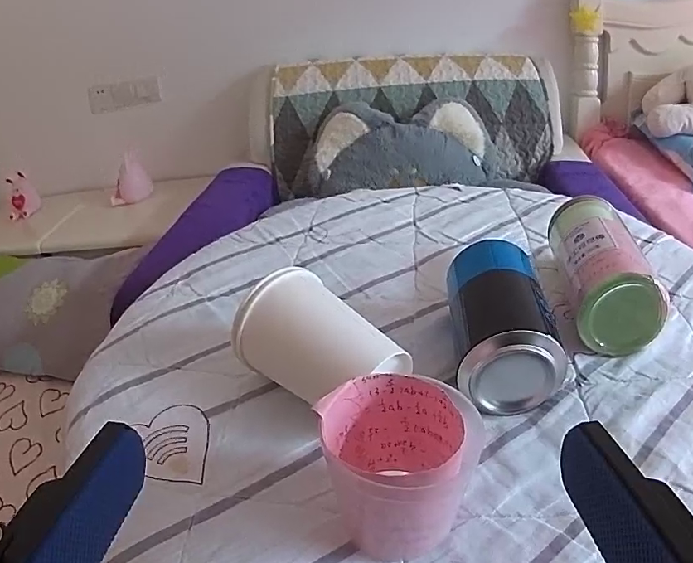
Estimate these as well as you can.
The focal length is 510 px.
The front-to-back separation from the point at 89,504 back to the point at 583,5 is 98 cm.
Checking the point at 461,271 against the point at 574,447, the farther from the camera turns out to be the point at 461,271.
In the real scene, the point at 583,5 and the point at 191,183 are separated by 120 cm, point to point.
